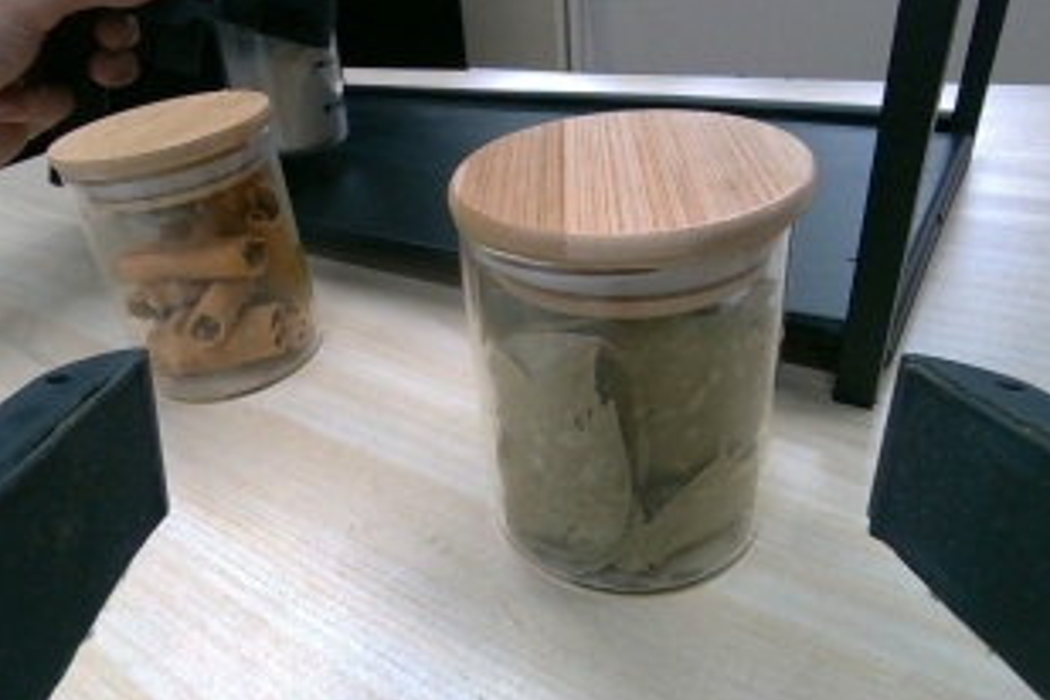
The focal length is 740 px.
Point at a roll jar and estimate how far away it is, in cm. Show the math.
Position in the image: (191, 249)
Opposite edges: (153, 107), (227, 400)
Apparent size = √((227 - 153)² + (400 - 107)²) = 302 px
True size ≈ 9.6 cm
Distance = focal length · true size / apparent size = 740 · 9.6 / 302 = 23.5 cm
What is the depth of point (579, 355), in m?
0.135
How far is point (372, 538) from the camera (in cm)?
19.0
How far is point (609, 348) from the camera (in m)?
0.133
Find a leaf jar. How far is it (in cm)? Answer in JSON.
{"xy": [633, 351], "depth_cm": 13.3}
